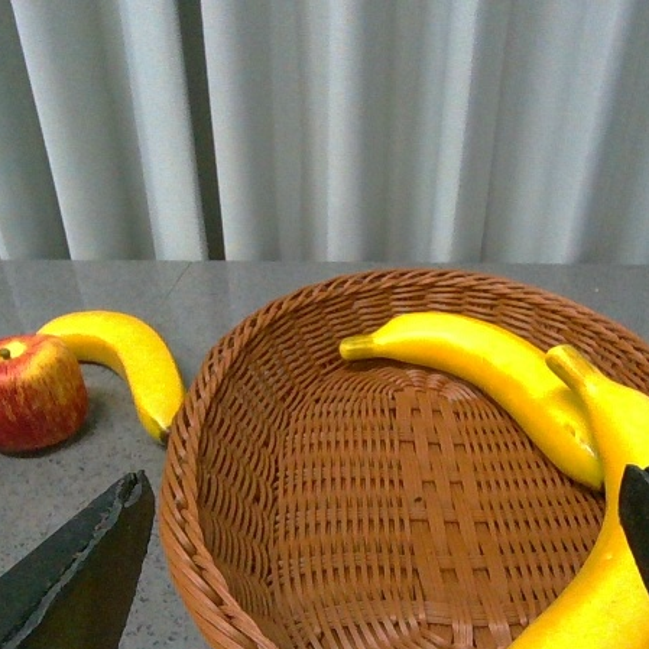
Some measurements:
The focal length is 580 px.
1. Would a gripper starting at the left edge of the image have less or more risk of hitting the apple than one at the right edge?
more
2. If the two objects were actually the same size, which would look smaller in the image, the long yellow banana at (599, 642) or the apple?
the apple
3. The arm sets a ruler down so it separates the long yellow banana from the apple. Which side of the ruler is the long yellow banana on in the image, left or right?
right
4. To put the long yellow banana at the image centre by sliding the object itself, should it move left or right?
left
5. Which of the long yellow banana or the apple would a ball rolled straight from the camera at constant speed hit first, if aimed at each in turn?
the long yellow banana
